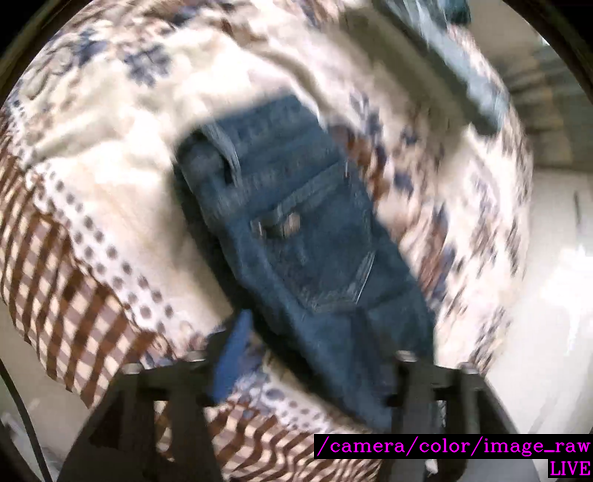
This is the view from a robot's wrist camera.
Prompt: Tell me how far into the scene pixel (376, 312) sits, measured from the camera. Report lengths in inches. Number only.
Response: 9.3

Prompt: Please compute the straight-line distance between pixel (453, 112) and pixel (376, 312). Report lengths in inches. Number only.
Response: 13.1

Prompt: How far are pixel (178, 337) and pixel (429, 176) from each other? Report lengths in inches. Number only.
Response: 15.7

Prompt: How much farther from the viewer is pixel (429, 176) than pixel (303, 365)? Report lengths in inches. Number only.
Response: 3.4

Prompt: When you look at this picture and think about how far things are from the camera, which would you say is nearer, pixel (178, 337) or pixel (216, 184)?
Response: pixel (216, 184)

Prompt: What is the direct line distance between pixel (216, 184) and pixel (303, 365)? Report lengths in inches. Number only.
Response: 7.6

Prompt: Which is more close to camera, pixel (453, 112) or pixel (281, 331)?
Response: pixel (281, 331)

